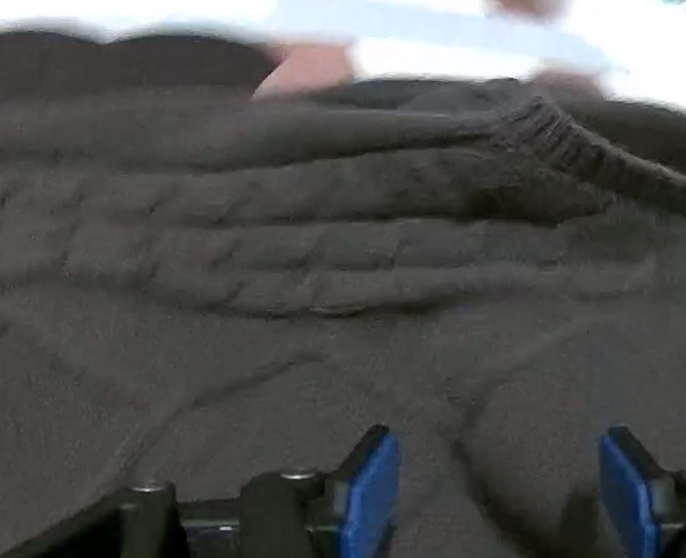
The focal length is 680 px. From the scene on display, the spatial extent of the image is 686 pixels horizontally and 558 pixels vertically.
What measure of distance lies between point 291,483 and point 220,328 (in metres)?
0.145

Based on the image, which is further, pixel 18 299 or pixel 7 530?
pixel 18 299

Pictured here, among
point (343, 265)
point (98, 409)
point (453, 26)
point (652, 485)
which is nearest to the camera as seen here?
point (652, 485)

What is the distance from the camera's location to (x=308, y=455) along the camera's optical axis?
217 millimetres

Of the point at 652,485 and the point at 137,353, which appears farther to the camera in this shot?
the point at 137,353

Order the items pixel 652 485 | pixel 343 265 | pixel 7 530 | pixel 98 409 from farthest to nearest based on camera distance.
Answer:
pixel 343 265
pixel 98 409
pixel 7 530
pixel 652 485

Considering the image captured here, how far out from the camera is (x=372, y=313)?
249mm

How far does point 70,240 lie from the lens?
0.254 m

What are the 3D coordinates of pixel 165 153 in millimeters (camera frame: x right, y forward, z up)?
(-76, 278, 52)

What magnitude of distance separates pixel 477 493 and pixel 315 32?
0.309m

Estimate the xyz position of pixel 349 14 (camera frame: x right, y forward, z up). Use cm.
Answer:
(-0.1, 43.8, 17.7)

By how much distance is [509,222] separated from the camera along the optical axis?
26.6 centimetres

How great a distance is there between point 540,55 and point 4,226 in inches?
15.34

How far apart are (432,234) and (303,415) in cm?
8.7

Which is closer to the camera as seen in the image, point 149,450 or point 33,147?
point 149,450

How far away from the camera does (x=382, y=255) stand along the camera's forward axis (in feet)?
0.848

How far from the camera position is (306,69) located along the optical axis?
15.23 inches

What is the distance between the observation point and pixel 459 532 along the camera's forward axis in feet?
0.672

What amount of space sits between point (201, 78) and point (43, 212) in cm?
13.1

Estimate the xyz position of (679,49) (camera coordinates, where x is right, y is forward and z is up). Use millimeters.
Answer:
(305, 557, 219)

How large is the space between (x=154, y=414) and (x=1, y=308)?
0.245 feet

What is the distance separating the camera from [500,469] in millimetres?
212

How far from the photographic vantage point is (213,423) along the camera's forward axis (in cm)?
22.4
